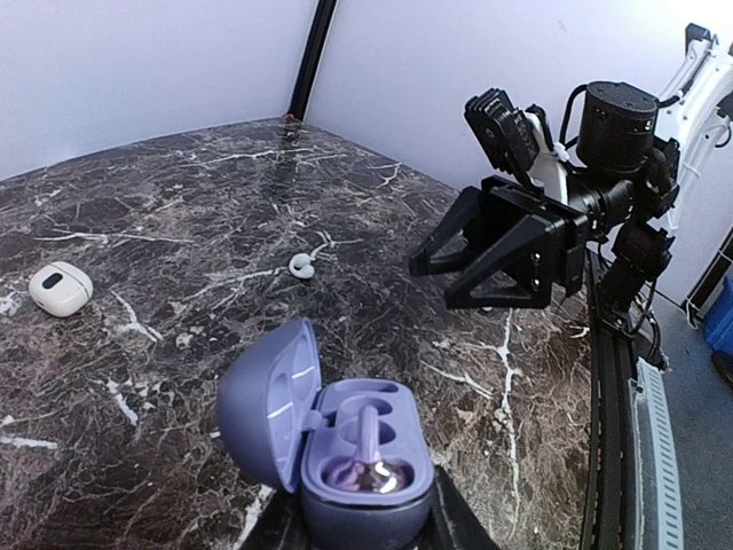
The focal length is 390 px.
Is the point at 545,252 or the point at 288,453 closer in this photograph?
the point at 288,453

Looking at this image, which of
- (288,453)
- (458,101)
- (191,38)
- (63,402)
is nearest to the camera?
(288,453)

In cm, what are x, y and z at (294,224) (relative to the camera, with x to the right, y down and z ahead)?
(-7.2, -6.2, 45.3)

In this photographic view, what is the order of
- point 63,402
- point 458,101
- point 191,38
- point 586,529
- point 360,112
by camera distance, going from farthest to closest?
point 360,112, point 458,101, point 191,38, point 586,529, point 63,402

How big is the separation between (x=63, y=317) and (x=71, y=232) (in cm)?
12.4

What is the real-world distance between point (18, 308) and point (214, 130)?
1.673ft

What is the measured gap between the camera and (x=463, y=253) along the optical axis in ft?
0.977

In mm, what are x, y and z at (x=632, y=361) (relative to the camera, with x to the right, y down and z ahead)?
(365, 112, 424)

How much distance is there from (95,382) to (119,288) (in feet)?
0.322

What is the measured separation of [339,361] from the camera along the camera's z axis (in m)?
0.300

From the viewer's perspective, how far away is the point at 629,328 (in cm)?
47.8

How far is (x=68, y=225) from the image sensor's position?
327mm

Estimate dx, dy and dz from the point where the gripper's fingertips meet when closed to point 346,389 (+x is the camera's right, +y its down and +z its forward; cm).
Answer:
(-0.5, -2.6, 0.4)

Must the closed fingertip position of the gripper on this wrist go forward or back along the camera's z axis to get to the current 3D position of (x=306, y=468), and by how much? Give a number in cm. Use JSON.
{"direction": "back", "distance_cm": 2.3}

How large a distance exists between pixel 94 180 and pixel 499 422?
1.695 ft

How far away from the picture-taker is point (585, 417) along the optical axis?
0.319 meters

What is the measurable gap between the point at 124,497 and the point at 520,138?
312mm

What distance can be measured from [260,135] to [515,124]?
0.565 metres

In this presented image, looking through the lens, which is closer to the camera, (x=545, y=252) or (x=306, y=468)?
(x=306, y=468)

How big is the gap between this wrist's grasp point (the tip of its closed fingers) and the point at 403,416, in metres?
0.024

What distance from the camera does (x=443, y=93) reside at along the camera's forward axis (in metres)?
0.745

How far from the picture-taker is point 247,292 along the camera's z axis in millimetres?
334

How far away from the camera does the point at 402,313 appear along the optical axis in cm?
37.4

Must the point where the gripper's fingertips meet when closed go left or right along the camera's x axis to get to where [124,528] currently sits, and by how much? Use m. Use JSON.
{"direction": "left", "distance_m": 0.125}

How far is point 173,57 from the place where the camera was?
536 mm

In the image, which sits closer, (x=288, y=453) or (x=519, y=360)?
(x=288, y=453)

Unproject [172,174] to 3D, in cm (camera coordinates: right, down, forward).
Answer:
(-24.3, -13.5, 46.8)
